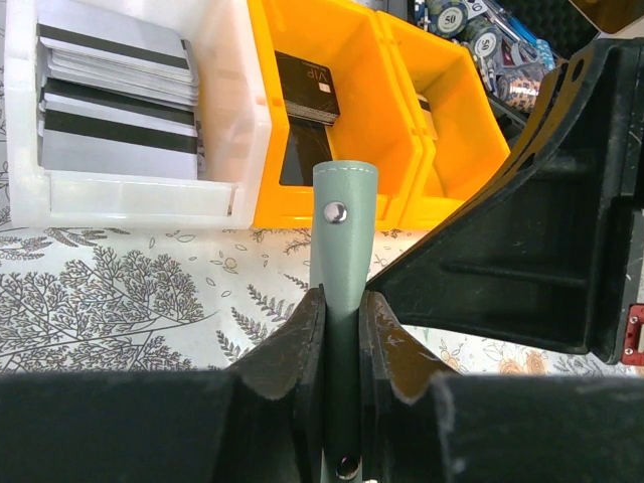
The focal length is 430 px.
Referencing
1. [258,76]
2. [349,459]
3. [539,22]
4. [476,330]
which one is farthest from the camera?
[539,22]

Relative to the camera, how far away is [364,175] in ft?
0.420

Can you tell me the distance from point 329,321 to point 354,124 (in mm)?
275

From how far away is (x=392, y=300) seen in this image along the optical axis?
16.1 cm

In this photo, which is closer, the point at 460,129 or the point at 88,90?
the point at 88,90

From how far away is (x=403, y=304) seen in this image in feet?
0.527

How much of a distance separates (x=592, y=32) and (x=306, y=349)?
74.6 centimetres

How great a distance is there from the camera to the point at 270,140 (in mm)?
253

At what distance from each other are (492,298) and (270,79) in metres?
0.184

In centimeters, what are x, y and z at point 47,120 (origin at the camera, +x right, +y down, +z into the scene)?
(-15.7, -7.0, 25.9)

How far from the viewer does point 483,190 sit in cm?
15.8

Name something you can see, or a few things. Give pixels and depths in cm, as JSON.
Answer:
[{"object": "credit cards", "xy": [115, 101], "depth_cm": 28.2}]

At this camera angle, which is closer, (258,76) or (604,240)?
(604,240)

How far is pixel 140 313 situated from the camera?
0.822 feet

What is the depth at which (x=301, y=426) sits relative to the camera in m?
0.065

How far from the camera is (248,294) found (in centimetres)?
28.7

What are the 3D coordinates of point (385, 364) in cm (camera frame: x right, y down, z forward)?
(1.2, 2.3, 8.1)

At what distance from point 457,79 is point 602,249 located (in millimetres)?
337
